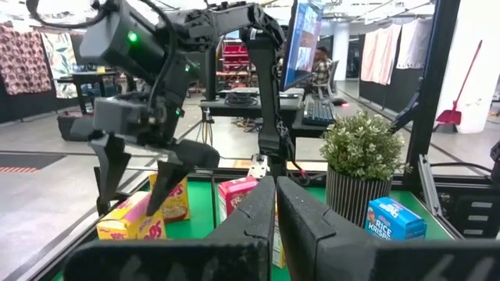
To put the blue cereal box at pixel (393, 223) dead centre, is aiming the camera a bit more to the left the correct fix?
no
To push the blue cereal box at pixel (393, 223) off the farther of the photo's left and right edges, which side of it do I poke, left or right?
right
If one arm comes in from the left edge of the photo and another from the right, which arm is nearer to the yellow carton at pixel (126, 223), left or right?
left
